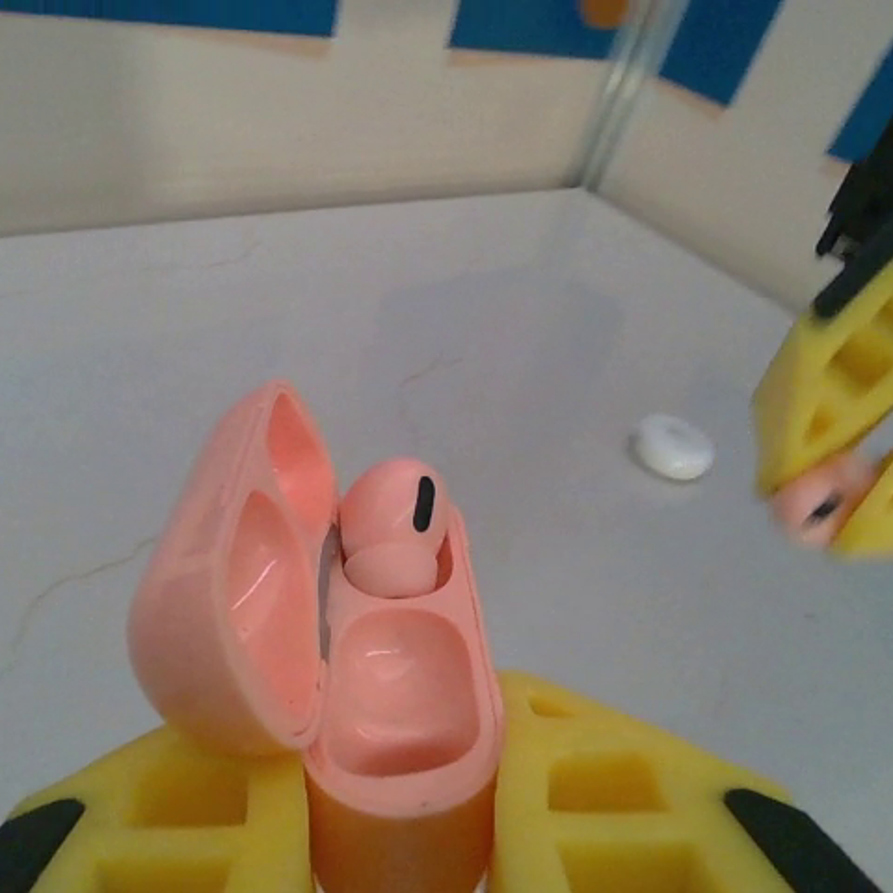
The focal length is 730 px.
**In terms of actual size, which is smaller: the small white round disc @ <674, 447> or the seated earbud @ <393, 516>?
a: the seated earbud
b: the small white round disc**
a: the seated earbud

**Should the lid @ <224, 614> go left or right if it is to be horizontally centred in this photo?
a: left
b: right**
b: right

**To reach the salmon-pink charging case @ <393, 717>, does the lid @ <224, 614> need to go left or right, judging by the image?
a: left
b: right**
b: right

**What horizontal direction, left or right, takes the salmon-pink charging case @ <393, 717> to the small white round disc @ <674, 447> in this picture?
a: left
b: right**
b: right

